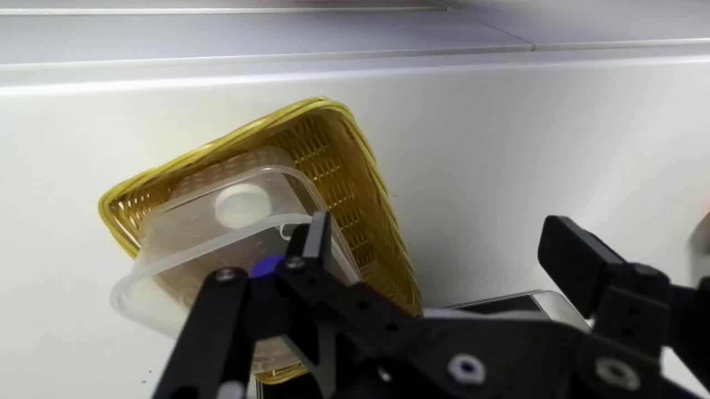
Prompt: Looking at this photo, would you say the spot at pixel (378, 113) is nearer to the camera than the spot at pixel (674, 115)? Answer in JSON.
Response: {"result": true}

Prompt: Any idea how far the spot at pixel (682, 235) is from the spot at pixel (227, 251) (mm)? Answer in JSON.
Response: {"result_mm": 565}

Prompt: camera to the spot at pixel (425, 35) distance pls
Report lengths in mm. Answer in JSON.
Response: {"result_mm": 341}

